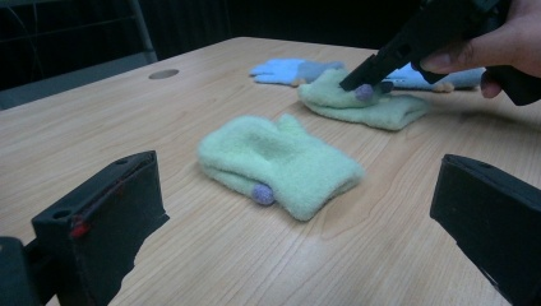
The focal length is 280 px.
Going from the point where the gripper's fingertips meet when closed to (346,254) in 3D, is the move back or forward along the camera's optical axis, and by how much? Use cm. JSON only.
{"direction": "forward", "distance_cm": 3.6}

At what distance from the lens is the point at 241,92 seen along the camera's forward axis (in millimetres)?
356

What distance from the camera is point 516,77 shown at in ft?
0.690

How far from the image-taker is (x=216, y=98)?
34.8 centimetres

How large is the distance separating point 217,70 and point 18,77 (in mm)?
1167

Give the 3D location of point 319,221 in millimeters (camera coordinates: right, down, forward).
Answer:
(30, 42, 170)

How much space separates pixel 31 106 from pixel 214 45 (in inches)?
13.69

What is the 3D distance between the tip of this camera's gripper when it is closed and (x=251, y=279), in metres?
0.067

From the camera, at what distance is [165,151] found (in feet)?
0.838

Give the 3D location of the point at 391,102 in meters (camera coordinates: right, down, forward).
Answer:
(0.113, -0.048, 0.259)

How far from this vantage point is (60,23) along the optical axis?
113.8cm

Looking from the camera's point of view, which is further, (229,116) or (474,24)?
(229,116)

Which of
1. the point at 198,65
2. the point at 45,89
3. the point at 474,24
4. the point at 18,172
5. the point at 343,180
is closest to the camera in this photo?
the point at 343,180

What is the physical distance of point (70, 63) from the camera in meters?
1.226

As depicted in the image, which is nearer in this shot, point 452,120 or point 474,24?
point 474,24

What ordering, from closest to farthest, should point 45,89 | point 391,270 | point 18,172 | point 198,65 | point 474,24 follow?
point 391,270
point 474,24
point 18,172
point 198,65
point 45,89

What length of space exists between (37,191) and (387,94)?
1.053ft

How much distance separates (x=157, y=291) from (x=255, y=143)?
4.55 inches

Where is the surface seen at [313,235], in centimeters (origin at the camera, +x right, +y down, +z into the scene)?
(2.5, 4.8, 16.2)

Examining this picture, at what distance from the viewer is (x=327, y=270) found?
0.142 metres

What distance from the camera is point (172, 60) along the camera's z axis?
0.527 meters

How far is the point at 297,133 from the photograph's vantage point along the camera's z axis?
0.721 ft

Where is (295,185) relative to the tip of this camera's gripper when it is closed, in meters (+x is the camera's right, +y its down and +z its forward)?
(0.006, 0.013, 0.060)

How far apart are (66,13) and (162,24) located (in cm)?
37.1

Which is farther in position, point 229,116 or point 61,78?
point 61,78

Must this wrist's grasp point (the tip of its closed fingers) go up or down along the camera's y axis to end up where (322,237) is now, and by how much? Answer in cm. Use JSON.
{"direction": "down", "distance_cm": 4.1}
